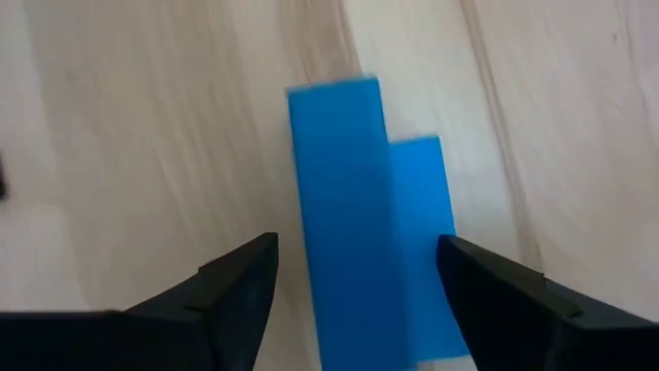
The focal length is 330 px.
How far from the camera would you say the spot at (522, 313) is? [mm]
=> Estimated at 69 millimetres.
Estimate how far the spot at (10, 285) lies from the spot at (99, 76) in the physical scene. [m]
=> It comes to 0.098 metres.
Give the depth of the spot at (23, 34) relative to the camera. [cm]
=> Approximately 14.3 centimetres.
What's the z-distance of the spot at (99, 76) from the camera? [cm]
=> Somewhere near 13.8 centimetres.
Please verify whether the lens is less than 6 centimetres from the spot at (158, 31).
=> nope
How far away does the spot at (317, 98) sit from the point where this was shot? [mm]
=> I'd say 99 millimetres.
